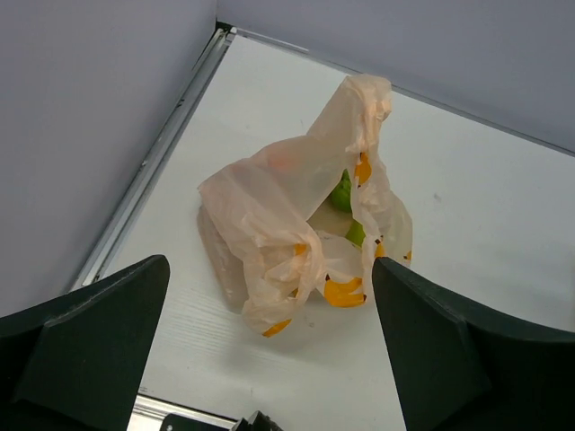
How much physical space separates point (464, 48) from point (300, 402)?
716 millimetres

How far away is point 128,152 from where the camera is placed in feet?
1.798

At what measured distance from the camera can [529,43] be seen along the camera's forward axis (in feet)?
2.165

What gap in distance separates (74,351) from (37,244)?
14.99 inches

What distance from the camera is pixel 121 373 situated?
111 mm

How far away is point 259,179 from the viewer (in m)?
0.451

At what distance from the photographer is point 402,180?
678mm

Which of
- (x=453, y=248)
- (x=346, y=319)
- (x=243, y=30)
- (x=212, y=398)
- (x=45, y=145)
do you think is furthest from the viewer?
(x=243, y=30)

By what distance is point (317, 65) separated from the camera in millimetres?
794

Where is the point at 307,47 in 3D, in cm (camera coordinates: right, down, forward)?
(5.3, -38.5, 77.3)

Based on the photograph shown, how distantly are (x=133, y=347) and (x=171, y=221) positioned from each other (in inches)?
17.15

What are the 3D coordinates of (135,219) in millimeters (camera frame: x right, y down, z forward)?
(-224, -2, 526)

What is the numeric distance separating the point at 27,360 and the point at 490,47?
84.8 centimetres

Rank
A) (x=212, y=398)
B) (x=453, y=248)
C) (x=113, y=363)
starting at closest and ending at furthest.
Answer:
(x=113, y=363), (x=212, y=398), (x=453, y=248)

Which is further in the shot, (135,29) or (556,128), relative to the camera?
(556,128)

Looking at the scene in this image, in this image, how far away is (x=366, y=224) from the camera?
0.330 m

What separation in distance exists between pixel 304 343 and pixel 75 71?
427mm

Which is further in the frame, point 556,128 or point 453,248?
point 556,128

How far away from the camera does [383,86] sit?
30.2 cm

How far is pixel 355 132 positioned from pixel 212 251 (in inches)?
11.67

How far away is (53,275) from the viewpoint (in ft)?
1.464

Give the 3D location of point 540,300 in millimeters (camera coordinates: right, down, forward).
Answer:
(450, 139, 609)
